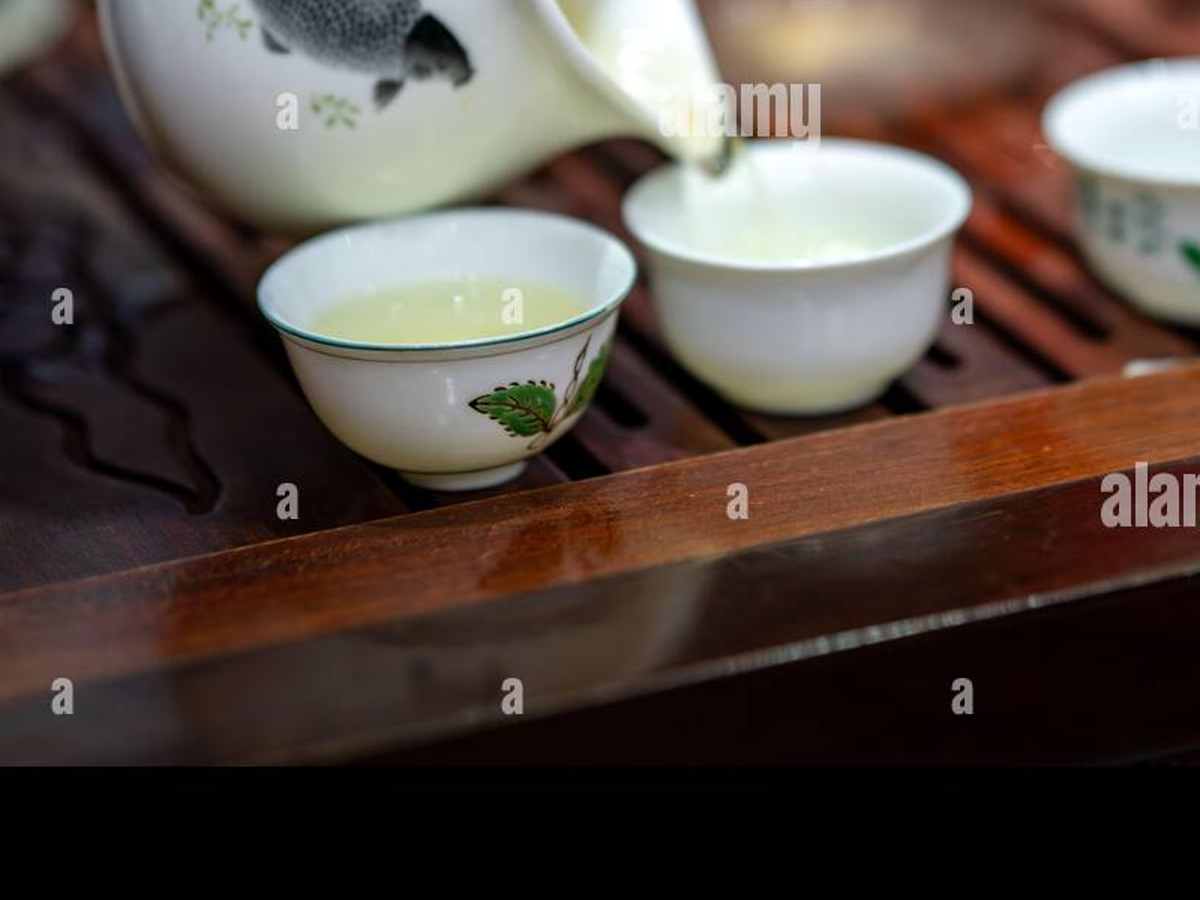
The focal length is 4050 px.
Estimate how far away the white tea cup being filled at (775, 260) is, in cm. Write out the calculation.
Edge pixels: (621, 213), (970, 213)
True size ≈ 6.0 cm
Size in the image = 970 - 621 = 349 px
Distance = focal length * true size / size in the image = 4050 * 6.0 / 349 = 69.6 cm
